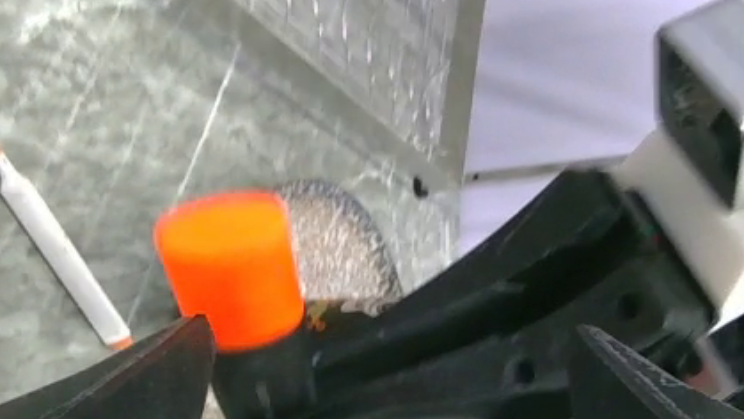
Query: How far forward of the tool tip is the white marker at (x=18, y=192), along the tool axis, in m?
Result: 0.120 m or so.
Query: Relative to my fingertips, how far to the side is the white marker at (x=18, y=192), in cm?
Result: 16.2 cm left, more or less.
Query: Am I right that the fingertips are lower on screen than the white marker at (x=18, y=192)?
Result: Yes.
